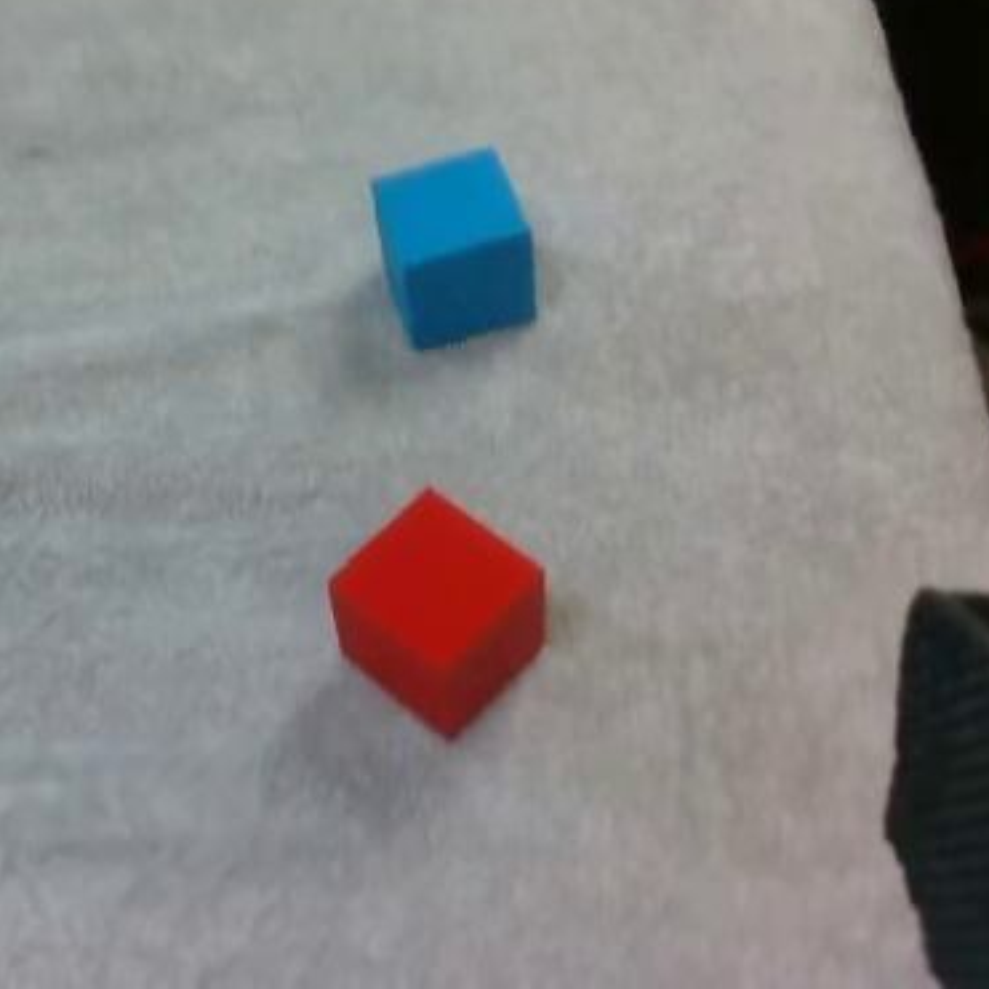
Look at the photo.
In terms of distance to the camera, between the blue cube near (451, 222) and the red cube near (441, 601) the larger belongs to the blue cube.
The physical width of the blue cube near (451, 222) comes out to 0.045m.
The span of the red cube near (441, 601) from edge to edge is 0.050m.
